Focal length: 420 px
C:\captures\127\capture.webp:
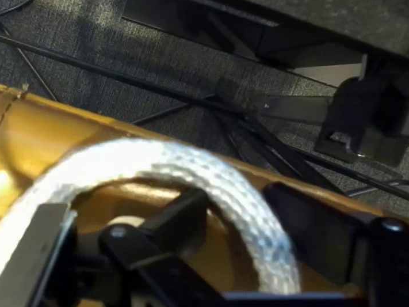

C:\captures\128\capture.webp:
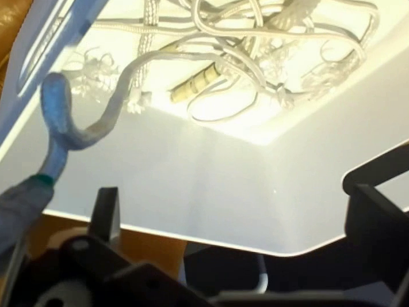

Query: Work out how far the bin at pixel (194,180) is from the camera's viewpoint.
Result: 48.4 centimetres
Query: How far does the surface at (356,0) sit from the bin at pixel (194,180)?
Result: 24.0 centimetres
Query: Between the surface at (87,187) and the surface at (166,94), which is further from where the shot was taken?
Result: The surface at (166,94)
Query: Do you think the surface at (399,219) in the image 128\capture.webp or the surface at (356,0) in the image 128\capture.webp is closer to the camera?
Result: The surface at (399,219) in the image 128\capture.webp
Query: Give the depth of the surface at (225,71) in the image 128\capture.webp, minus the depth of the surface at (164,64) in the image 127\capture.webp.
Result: -48.8 centimetres
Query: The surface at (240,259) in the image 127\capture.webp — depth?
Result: 10.1 centimetres
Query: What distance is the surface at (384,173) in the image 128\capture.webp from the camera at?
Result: 46.1 centimetres
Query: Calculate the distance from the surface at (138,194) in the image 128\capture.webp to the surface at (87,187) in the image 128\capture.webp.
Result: 5.5 centimetres
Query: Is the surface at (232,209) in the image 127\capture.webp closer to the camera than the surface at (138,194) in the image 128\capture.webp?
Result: Yes
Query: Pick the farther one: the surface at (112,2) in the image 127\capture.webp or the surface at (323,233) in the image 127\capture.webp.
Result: The surface at (112,2) in the image 127\capture.webp
